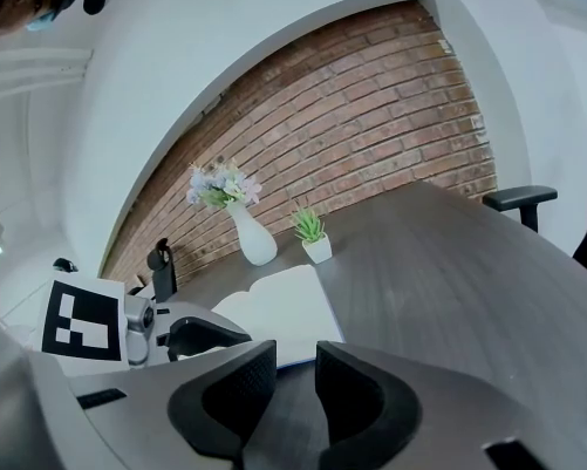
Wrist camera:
### How far apart, point to point, are the spot at (320, 331) and the dark wood-grain table at (455, 291) in cm?
~15.8 centimetres.

### Need to know if the spot at (410, 145) is further from the camera than the dark wood-grain table at (455, 291). Return a boolean.
True

### The spot at (259, 274) vs the spot at (439, 274): is the first one nearer the camera? Return a boolean.
False

### Work out how far the spot at (256, 243) is from the camera's viewpoint. Measure in cm.
~50.8 centimetres.

### Compare the depth of the spot at (320, 331) and the spot at (264, 243). Which is farther?
The spot at (264, 243).

### how far away is the spot at (251, 270) from the spot at (410, 145)
Measure in cm.
~70.1 centimetres.

### how far away is the spot at (256, 243) from the spot at (259, 274)
Measure in cm.
~9.6 centimetres.

### Depth reading at the spot at (251, 270) in cm?
~53.4 centimetres.

